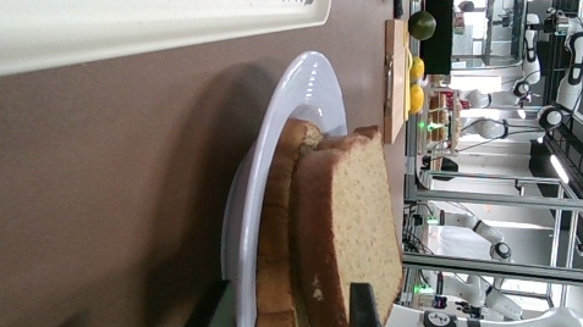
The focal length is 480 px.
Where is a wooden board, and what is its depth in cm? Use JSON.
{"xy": [396, 35], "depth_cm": 89.8}
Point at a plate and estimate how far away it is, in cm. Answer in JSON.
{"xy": [307, 93], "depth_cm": 27.8}
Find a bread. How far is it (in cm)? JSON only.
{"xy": [345, 237], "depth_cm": 22.4}
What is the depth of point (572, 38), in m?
2.29
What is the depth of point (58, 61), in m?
0.13
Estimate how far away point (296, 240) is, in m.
0.22
